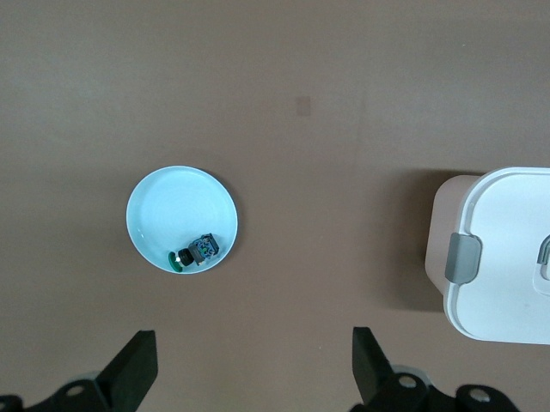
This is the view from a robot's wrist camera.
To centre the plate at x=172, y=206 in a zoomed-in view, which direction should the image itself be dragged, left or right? Right
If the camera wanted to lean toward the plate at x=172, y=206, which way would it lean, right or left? Left
